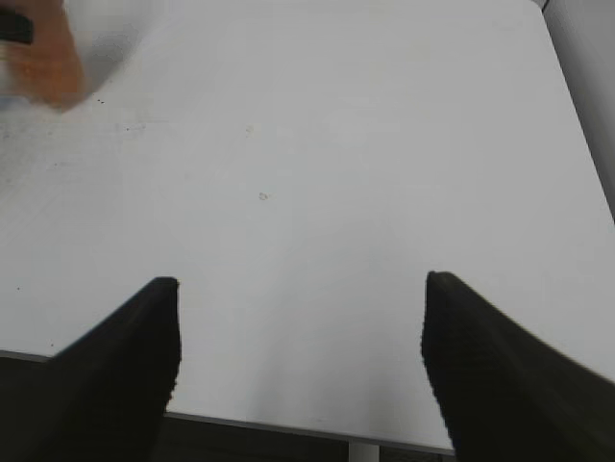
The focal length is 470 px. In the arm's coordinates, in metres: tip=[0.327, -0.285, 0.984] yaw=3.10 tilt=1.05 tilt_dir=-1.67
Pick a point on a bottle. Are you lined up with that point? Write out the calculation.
Bottle: pixel (43, 53)
Going straight down, the gripper lands at: (263, 458)
Error right in the image ~ -0.210 m
Error up in the image ~ 0.320 m
Image right, in the arm's axes = (cos(yaw), sin(yaw)) = (cos(3.10), sin(3.10)) = (-0.999, 0.042)
Image up, in the arm's axes = (-sin(yaw), cos(yaw)) = (-0.042, -0.999)
Move = error right * image right + error up * image up = -0.210 * (-0.999, 0.042) + 0.320 * (-0.042, -0.999) = (0.196, -0.329) m
Target = tip + move = (0.327, -0.285) + (0.196, -0.329) = (0.523, -0.614) m
Distance to move = sqrt(0.196**2 + (-0.329)**2) = 0.383 m
Lined up (within 0.02 m)? 0.383 >= 0.02, so no
